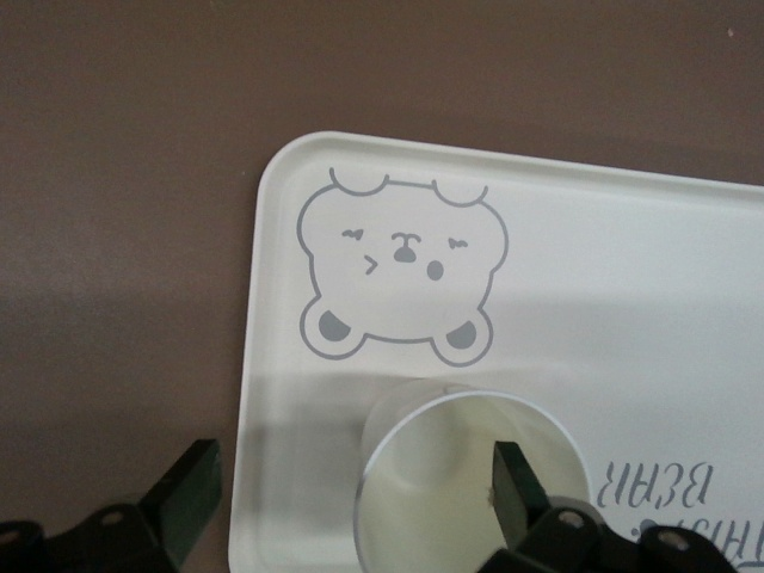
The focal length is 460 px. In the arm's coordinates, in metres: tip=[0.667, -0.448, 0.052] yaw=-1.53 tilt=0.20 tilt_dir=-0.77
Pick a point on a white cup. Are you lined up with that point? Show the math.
White cup: pixel (425, 518)
Going straight down, the gripper lands at: (347, 429)
Error right in the image: about 0.034 m
Error up in the image: about -0.039 m
Image right, in the arm's axes = (cos(yaw), sin(yaw)) = (cos(-1.53), sin(-1.53)) = (0.041, -0.999)
Image up, in the arm's axes = (-sin(yaw), cos(yaw)) = (0.999, 0.041)
Move = error right * image right + error up * image up = 0.034 * (0.041, -0.999) + (-0.039) * (0.999, 0.041) = (-0.038, -0.036) m
Target = tip + move = (0.667, -0.448) + (-0.038, -0.036) = (0.629, -0.484) m
Length of the move = sqrt((-0.038)^2 + (-0.036)^2) = 0.052 m
Lined up (within 0.02 m)? 0.052 >= 0.02, so no
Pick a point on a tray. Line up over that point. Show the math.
Tray: pixel (587, 291)
Going straight down, the gripper lands at: (347, 429)
Error right in the image: about 0.125 m
Error up in the image: about 0.063 m
Image right, in the arm's axes = (cos(yaw), sin(yaw)) = (cos(-1.53), sin(-1.53)) = (0.041, -0.999)
Image up, in the arm's axes = (-sin(yaw), cos(yaw)) = (0.999, 0.041)
Move = error right * image right + error up * image up = 0.125 * (0.041, -0.999) + 0.063 * (0.999, 0.041) = (0.068, -0.122) m
Target = tip + move = (0.667, -0.448) + (0.068, -0.122) = (0.735, -0.570) m
Length of the move = sqrt(0.068^2 + (-0.122)^2) = 0.140 m
Lined up to begin with (within 0.02 m)? 0.140 >= 0.02, so no
